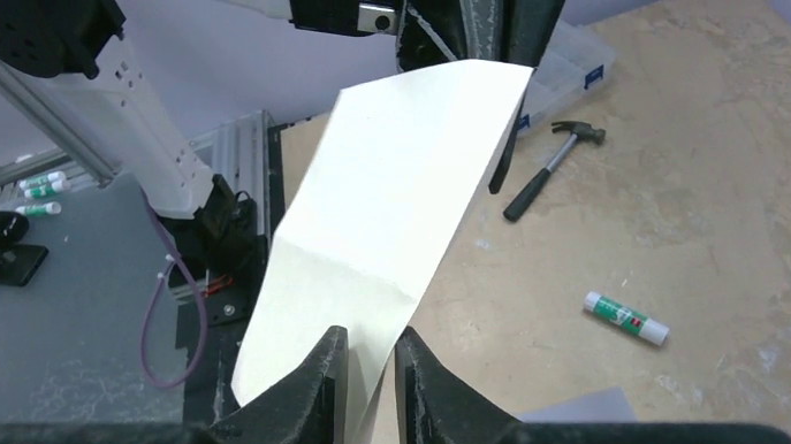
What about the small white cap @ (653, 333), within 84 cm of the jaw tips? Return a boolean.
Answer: True
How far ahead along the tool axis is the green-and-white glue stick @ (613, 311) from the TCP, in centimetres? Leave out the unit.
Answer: 23.8
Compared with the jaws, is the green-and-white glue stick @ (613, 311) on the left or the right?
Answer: right
